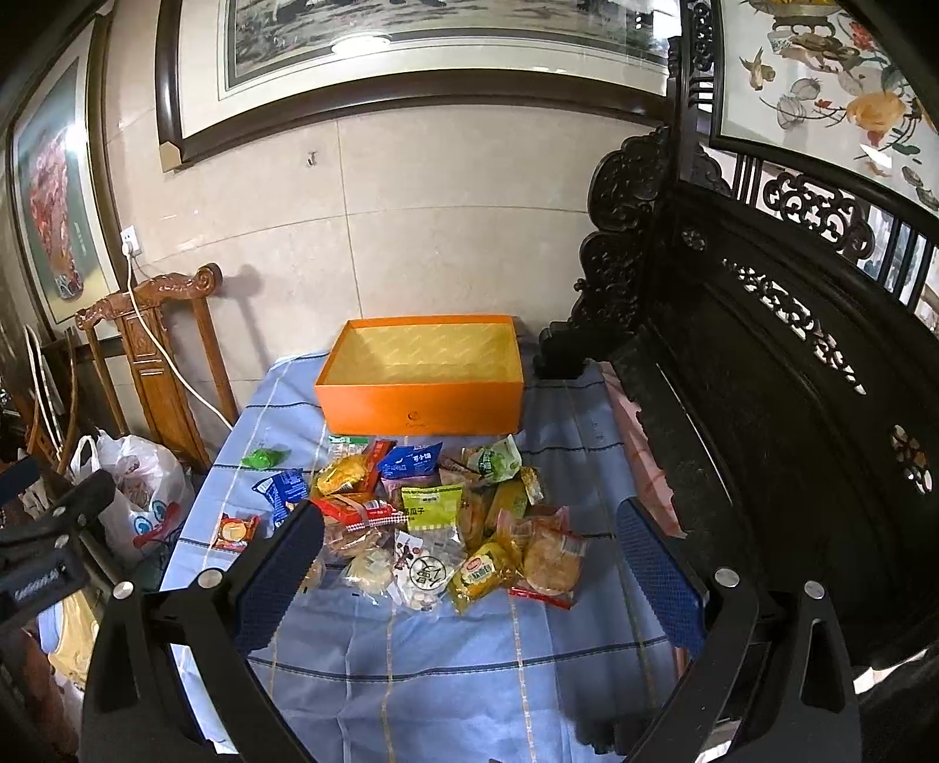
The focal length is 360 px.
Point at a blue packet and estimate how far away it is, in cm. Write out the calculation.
Position in the image: (402, 462)
Edges: (378, 464), (437, 459)
Size in pixels = √((437 − 378)² + (464 − 459)²) = 59 px
True size ≈ 8.2 cm
Distance = focal length × true size ÷ size in pixels = 360 × 8.2 ÷ 59 = 50.0 cm
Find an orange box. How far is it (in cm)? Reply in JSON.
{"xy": [386, 358], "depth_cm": 75.3}
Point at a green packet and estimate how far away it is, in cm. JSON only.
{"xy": [428, 507], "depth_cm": 44.7}
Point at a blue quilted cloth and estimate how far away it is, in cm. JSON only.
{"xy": [510, 682], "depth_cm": 31.5}
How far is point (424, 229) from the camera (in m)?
0.62
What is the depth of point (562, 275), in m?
0.68
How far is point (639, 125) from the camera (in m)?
0.46
